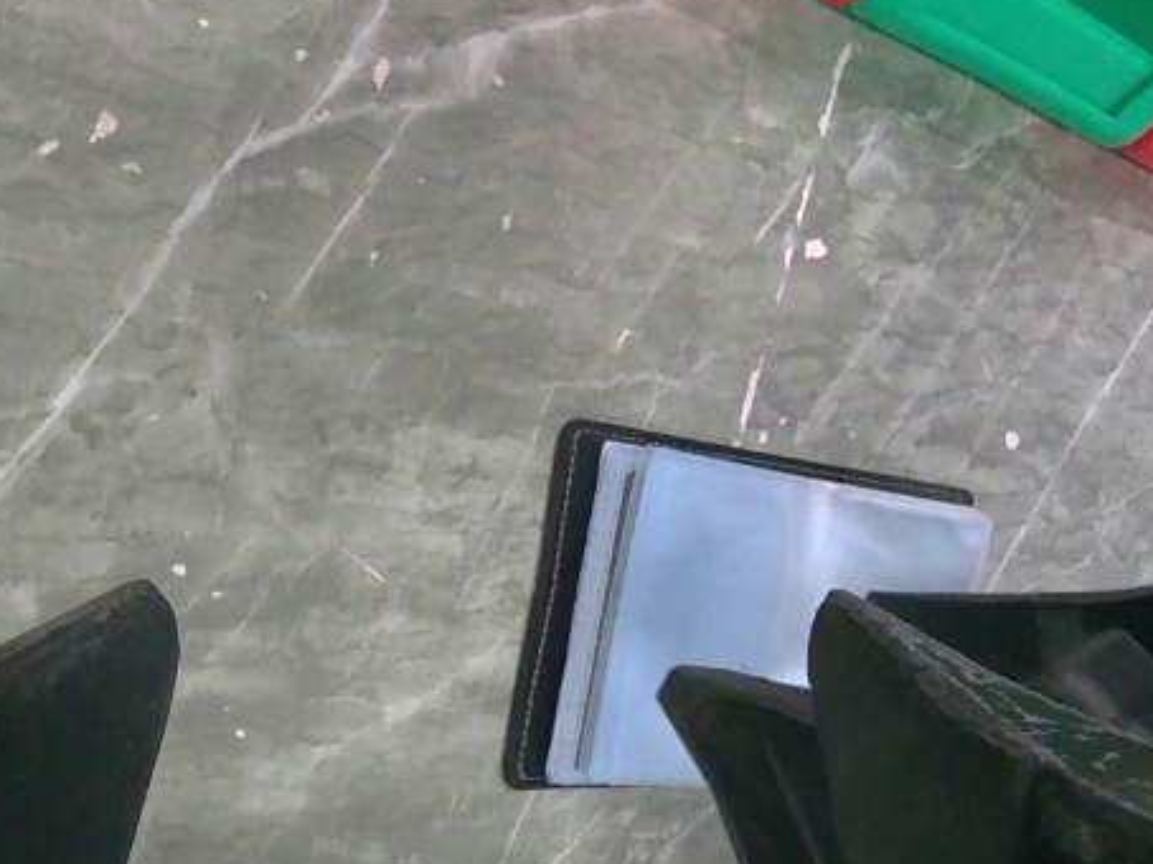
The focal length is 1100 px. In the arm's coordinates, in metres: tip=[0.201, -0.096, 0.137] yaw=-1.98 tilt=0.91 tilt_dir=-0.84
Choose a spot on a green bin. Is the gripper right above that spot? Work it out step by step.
Green bin: at (1121, 26)
Where the gripper would land: (242, 502)
Gap right in the image ≈ 0.276 m
Gap up in the image ≈ 0.148 m
Image right, in the arm's axes = (cos(yaw), sin(yaw)) = (cos(-1.98), sin(-1.98)) = (-0.398, -0.917)
Image up, in the arm's axes = (-sin(yaw), cos(yaw)) = (0.917, -0.398)
Move = gap right × image right + gap up × image up = 0.276 × (-0.398, -0.917) + 0.148 × (0.917, -0.398) = (0.026, -0.312) m
Target = tip + move = (0.201, -0.096) + (0.026, -0.312) = (0.227, -0.408) m
Length of the move = √(0.026² + (-0.312)²) = 0.313 m
Lined up (within 0.02 m)? 0.313 ≥ 0.02, so no
